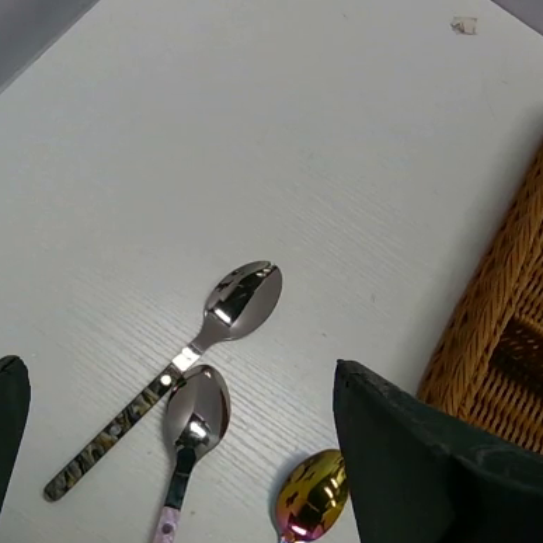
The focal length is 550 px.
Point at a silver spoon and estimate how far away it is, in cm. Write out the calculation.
Pixel: (242, 302)
Edges: (45, 498), (276, 267)
Span in pixels = sqrt((276 - 45)^2 + (498 - 267)^2) = 327 px
Physical span ≈ 21.3 cm
Distance from the camera = focal length * physical span / span in pixels = 550 * 21.3 / 327 = 35.8 cm
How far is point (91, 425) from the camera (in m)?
0.36
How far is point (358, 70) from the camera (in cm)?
48.4
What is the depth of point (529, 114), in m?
0.51
